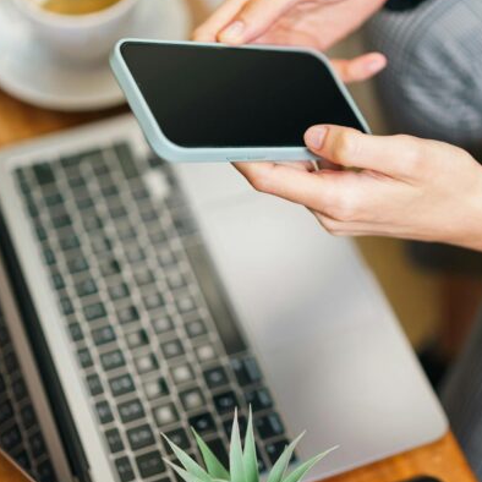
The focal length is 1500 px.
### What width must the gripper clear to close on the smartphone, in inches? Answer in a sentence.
A gripper closing on the smartphone needs an opening of about 2.6 inches.

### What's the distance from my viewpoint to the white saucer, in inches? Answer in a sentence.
From where the picture was taken, the white saucer is about 41.8 inches away.

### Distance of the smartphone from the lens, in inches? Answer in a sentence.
The camera depth at the smartphone is 34.3 inches.

